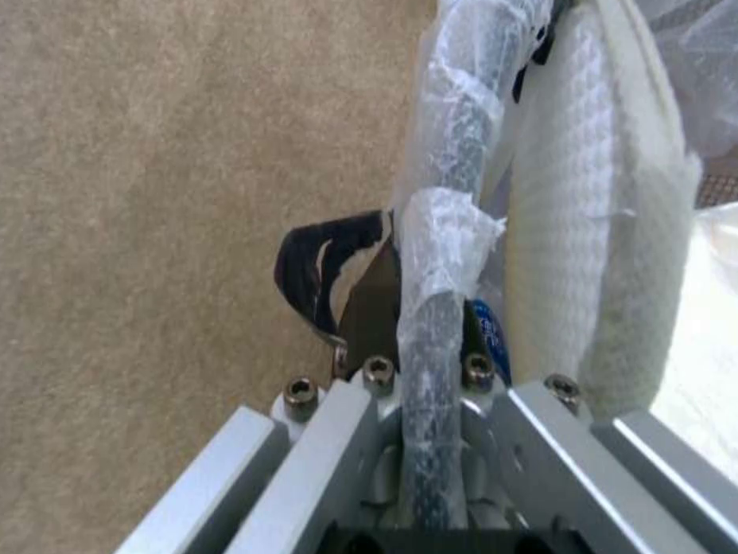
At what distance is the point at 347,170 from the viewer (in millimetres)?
460

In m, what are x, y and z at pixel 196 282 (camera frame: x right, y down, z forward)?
(-0.160, 0.004, 0.358)

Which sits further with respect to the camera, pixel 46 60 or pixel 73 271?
pixel 46 60

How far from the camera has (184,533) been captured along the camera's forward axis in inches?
2.40

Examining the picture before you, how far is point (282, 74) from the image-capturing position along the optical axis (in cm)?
46.4

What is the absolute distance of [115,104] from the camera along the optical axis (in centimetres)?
37.5

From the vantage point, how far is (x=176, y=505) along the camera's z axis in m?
0.065

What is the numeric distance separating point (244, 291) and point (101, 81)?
211 millimetres

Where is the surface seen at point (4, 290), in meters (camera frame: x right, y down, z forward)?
(-0.287, 0.008, 0.300)

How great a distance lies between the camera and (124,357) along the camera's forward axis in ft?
1.044

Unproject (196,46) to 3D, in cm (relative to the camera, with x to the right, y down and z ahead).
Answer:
(-19.3, -19.3, 42.9)

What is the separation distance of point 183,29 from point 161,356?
27.8 centimetres

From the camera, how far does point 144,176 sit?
1.203 feet

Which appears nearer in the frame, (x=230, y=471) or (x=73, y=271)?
(x=230, y=471)

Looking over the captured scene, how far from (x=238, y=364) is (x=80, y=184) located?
0.611ft

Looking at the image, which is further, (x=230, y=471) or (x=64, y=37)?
(x=64, y=37)

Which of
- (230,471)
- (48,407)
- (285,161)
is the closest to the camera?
(230,471)

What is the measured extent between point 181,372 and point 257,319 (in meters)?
0.073

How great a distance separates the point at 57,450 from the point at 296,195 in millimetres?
264

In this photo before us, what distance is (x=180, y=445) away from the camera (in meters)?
0.316

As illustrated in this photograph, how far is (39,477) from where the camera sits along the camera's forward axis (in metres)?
0.276

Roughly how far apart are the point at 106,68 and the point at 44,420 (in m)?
0.256

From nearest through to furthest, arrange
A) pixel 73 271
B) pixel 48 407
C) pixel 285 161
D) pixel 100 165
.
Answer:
pixel 48 407
pixel 73 271
pixel 100 165
pixel 285 161
